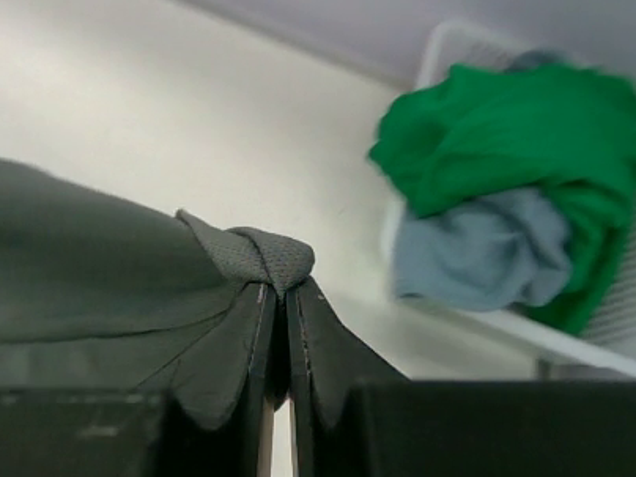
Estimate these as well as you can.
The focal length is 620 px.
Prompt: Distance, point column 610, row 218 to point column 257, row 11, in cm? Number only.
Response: 47.6

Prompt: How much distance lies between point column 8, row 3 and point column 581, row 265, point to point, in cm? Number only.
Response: 64.5

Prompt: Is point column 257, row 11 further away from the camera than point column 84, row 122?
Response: Yes

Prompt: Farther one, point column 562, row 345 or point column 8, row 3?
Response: point column 8, row 3

